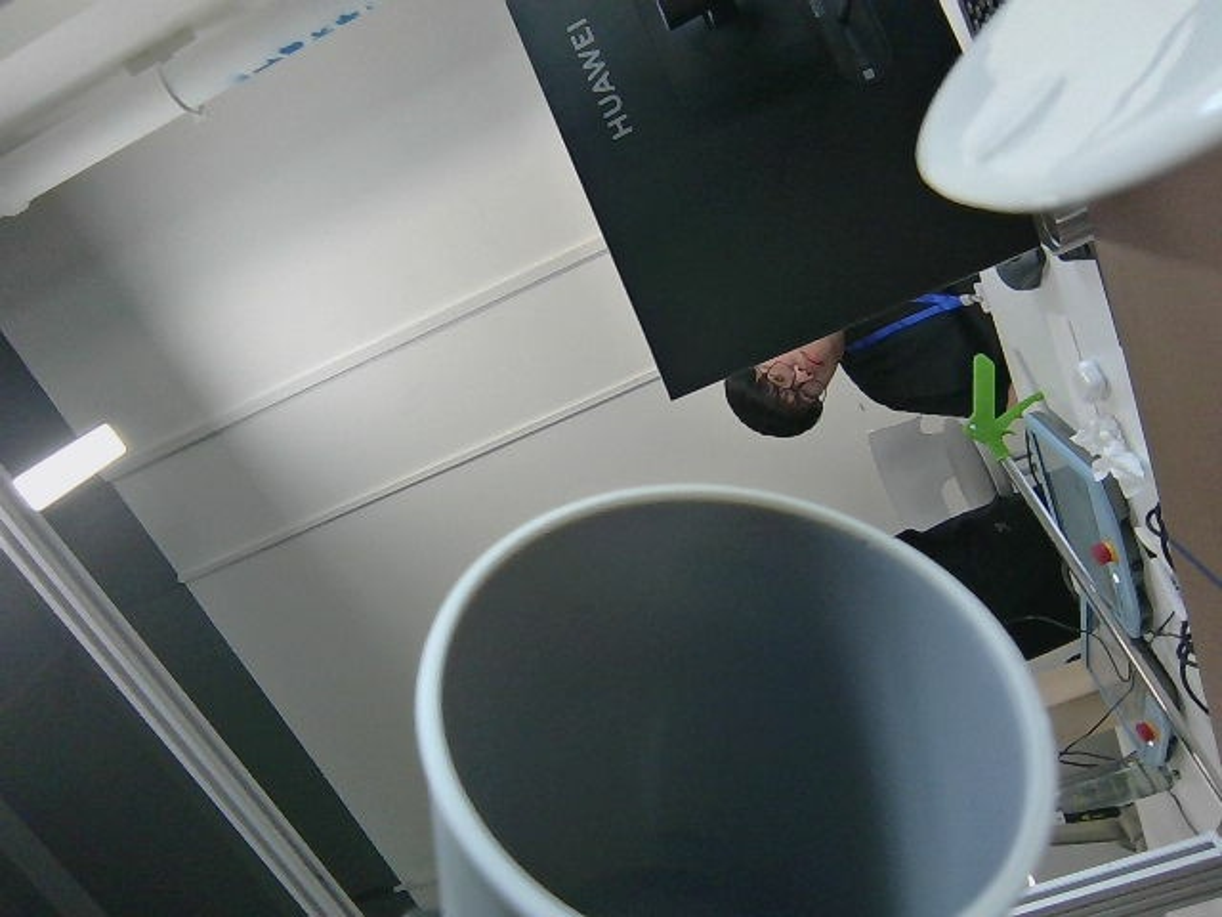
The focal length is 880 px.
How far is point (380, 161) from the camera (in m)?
2.598
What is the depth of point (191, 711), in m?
0.812
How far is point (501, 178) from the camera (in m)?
2.589
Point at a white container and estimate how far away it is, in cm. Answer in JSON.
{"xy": [711, 702], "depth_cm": 16.0}
